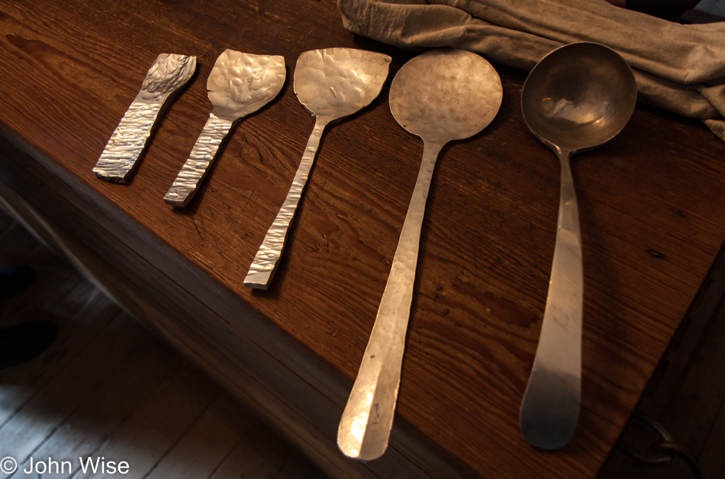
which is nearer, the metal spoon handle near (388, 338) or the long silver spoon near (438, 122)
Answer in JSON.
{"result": "metal spoon handle"}
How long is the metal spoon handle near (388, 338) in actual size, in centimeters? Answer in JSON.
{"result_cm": 21.3}
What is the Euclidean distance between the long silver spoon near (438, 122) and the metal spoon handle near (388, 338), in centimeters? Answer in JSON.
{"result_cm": 19.9}
